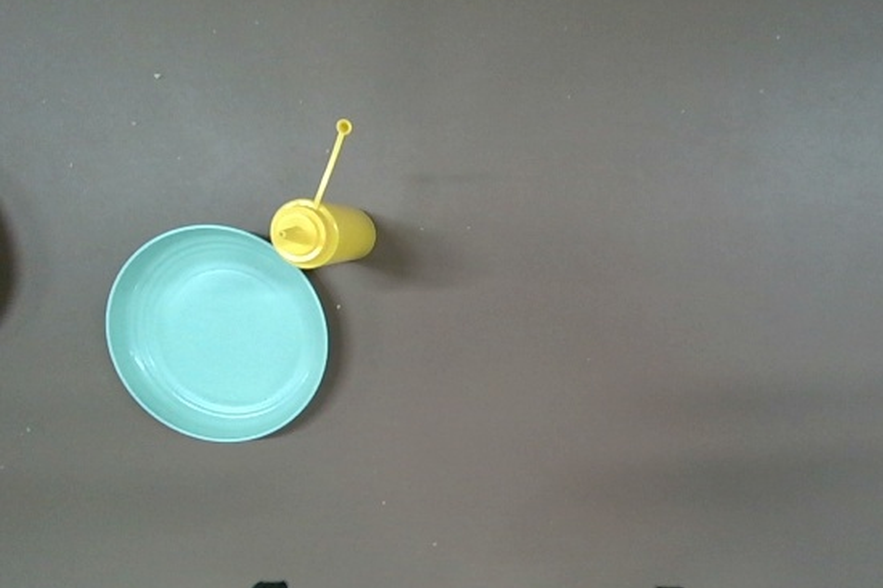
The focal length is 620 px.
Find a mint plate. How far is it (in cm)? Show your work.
Position in the image: (219, 331)
Endpoints: (129, 258), (303, 410)
Apparent span = sqrt((303 - 129)^2 + (410 - 258)^2) = 231 px
Real span ≈ 20.1 cm
Depth = focal length * real span / apparent span = 620 * 20.1 / 231 = 53.9 cm
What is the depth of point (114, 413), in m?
0.596
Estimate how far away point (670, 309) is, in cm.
58.9
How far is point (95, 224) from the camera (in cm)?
56.0
